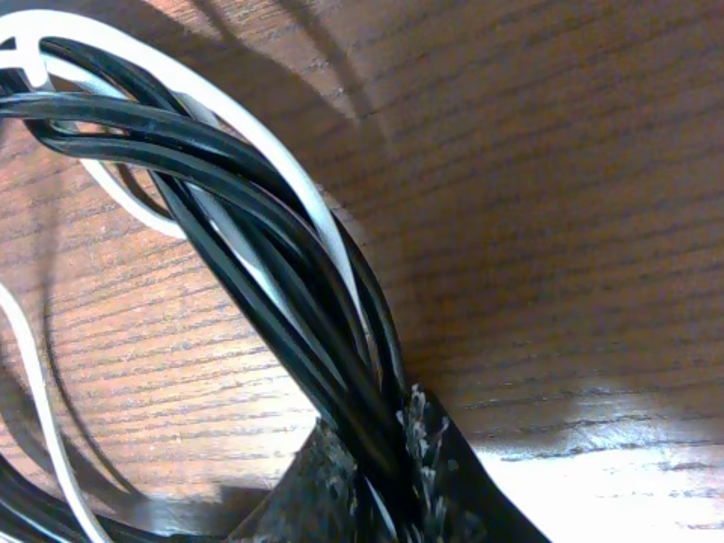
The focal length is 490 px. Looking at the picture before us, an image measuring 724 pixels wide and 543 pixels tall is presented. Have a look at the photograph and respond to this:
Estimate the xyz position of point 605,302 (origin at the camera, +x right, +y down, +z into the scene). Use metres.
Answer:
(0.041, 0.005, 0.080)

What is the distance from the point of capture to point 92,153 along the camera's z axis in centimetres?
8.6

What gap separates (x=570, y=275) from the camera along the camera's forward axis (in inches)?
3.18

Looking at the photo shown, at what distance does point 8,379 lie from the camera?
133mm

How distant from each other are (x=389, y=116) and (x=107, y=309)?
3.13 inches

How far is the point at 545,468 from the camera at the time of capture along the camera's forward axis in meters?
0.091

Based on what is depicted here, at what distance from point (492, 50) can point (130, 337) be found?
98 millimetres

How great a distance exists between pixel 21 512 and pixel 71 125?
103 mm

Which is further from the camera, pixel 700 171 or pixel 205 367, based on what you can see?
pixel 205 367

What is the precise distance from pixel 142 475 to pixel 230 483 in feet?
0.086

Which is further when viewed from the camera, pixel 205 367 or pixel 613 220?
pixel 205 367

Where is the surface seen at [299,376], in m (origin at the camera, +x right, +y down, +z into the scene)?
(-0.010, 0.017, 0.080)

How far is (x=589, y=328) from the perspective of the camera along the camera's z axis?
0.268ft

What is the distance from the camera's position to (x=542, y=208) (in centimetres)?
7.9

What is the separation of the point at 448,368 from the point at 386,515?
28 mm

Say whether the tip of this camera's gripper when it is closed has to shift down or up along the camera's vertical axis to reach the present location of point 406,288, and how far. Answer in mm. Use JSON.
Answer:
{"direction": "up", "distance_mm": 31}

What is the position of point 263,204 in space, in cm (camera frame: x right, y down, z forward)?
(-1.6, -1.1, 7.8)

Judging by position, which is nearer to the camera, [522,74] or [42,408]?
[522,74]

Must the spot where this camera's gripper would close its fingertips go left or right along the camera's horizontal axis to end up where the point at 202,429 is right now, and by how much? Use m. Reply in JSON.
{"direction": "left", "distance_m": 0.040}

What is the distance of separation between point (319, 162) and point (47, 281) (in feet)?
0.253

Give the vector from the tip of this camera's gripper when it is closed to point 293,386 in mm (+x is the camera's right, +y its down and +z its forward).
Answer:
(-17, -10, 9)

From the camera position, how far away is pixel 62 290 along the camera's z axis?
0.118 metres

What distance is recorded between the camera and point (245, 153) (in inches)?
3.12

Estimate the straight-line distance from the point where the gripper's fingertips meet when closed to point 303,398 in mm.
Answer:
19

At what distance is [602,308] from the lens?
8.0cm
